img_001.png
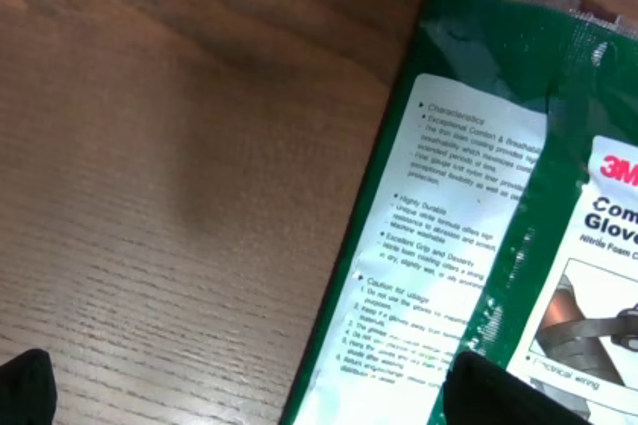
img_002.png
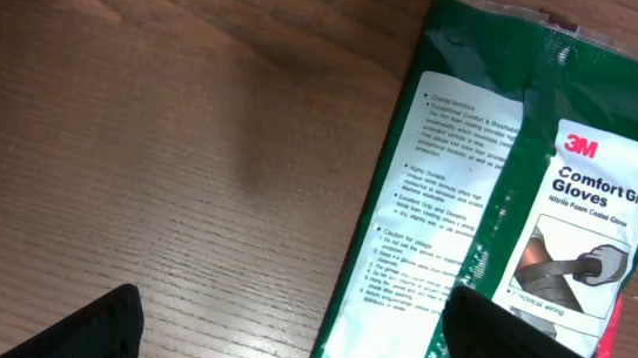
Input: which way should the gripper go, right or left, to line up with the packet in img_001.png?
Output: right
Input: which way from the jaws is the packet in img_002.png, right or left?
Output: right
